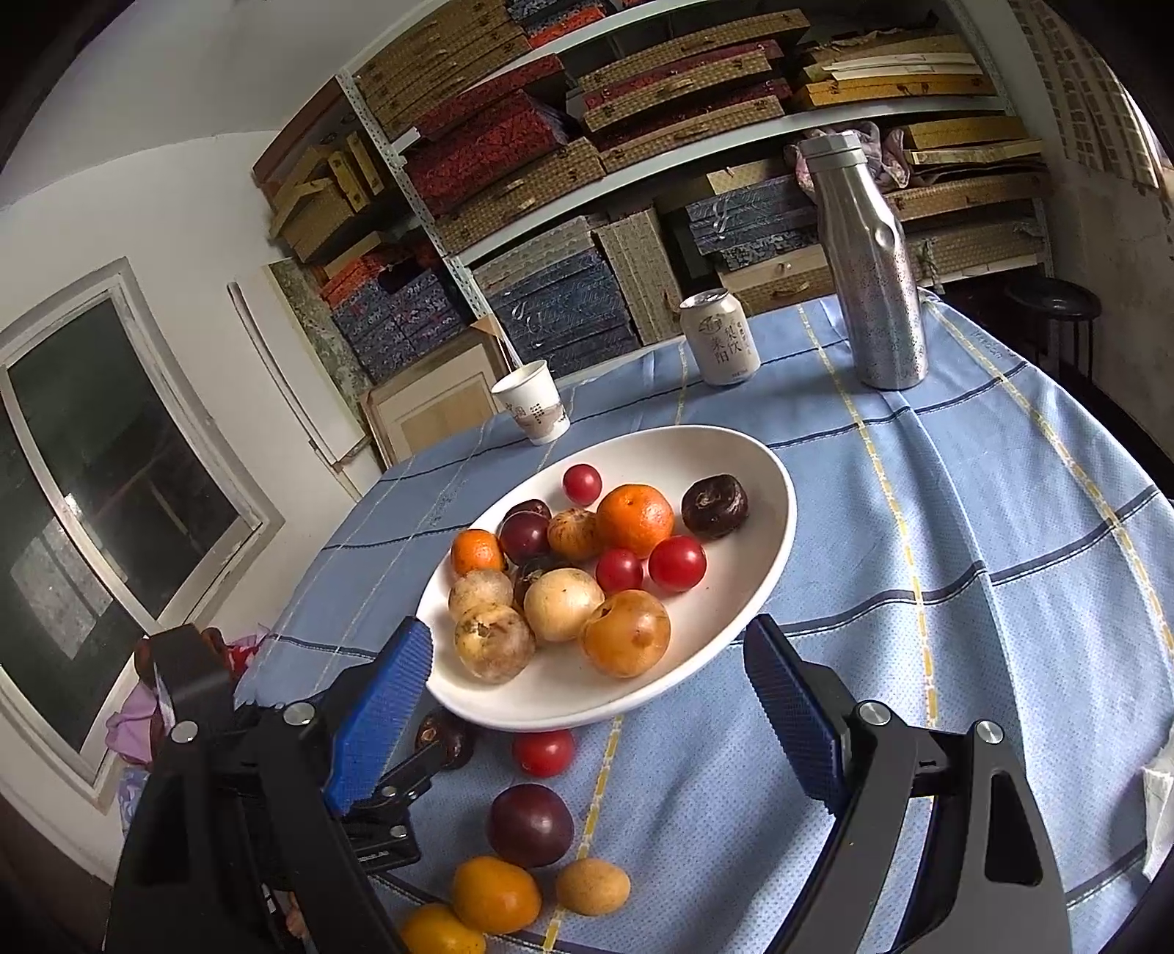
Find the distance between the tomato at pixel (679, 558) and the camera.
23.1 cm.
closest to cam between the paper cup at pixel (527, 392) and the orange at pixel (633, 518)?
The orange.
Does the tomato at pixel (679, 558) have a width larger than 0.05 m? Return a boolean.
False
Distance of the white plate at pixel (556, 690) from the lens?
22.2 cm.
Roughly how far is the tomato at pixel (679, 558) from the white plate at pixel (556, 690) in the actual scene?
9.5 cm.
